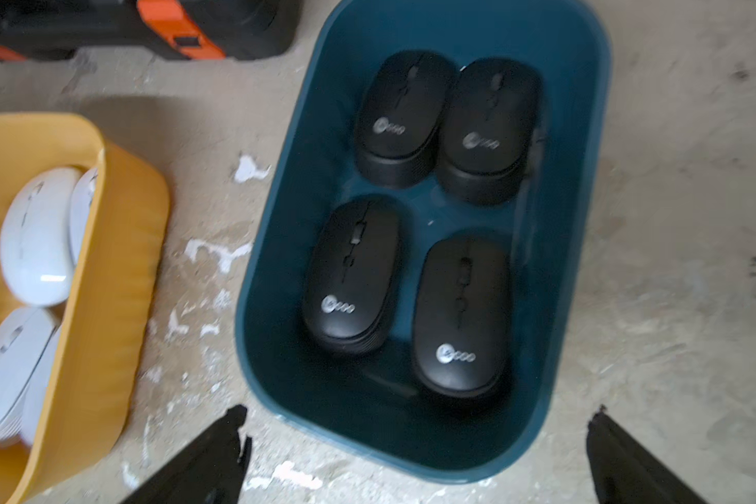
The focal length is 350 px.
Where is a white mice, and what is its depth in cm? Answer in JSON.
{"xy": [35, 245], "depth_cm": 27.2}
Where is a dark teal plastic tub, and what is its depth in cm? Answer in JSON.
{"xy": [355, 402], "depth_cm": 20.3}
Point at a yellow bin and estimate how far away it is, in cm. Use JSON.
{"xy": [79, 407], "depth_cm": 22.1}
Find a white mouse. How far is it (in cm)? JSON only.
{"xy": [79, 194], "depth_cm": 27.6}
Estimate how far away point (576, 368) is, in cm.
21.2
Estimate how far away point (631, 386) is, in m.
0.20
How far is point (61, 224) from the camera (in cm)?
27.6
